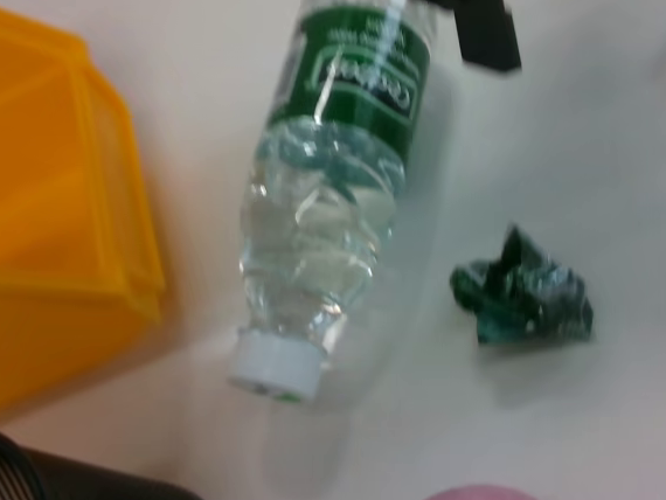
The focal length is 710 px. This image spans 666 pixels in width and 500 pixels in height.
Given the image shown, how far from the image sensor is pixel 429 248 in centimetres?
29.0

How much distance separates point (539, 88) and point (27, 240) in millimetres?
256

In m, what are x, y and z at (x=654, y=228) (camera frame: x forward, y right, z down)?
(0.264, 0.118, -0.008)

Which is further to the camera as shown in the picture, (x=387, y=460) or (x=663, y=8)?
(x=663, y=8)

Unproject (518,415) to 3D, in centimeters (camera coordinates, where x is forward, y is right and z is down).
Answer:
(25.1, 6.5, 5.8)

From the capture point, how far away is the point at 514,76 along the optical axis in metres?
0.31

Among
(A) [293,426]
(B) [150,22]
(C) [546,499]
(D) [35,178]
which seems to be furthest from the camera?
(B) [150,22]

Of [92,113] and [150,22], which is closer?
[92,113]

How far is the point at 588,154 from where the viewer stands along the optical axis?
285 mm

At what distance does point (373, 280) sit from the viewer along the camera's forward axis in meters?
0.29

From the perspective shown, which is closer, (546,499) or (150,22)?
(546,499)

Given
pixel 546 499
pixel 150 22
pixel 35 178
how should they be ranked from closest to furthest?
pixel 546 499 < pixel 35 178 < pixel 150 22

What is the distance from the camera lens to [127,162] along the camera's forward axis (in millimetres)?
320

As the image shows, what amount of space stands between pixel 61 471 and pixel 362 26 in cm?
18.8

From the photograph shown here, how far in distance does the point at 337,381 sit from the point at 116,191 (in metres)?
0.12

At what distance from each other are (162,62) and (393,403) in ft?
0.76

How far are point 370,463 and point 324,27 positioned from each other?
0.546ft

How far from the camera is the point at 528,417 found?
0.25 meters

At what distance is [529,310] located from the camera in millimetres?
239

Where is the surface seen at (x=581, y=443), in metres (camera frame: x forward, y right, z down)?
(0.241, 0.083, 0.065)

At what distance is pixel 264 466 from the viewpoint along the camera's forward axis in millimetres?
274

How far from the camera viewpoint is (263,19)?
0.38 meters

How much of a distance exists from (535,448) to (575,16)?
18.8 centimetres
